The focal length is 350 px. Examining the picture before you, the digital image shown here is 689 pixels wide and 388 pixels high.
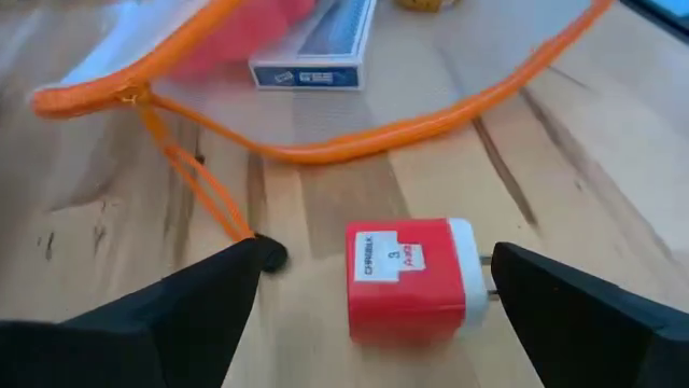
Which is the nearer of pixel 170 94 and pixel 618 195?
pixel 618 195

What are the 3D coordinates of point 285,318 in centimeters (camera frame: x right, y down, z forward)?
(-2.3, 4.6, 13.1)

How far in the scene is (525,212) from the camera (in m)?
0.149

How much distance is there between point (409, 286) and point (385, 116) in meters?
0.115

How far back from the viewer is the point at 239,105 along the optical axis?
0.699 feet

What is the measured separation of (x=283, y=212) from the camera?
0.162 m

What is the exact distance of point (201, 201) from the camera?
169 millimetres

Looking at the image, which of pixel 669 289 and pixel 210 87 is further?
pixel 210 87

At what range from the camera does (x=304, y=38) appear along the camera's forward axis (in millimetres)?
217

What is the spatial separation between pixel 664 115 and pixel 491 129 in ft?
0.286

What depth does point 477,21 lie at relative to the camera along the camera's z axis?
24.7cm

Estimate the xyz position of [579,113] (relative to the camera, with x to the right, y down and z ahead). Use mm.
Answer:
(123, -44, 183)

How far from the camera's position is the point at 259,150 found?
0.178m

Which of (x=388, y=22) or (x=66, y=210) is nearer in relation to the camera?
(x=66, y=210)

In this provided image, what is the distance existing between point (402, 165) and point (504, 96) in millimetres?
68

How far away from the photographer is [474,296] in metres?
0.098

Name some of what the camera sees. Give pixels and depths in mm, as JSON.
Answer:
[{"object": "blue-and-white box", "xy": [318, 49], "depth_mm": 208}]

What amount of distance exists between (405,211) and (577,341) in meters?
0.089
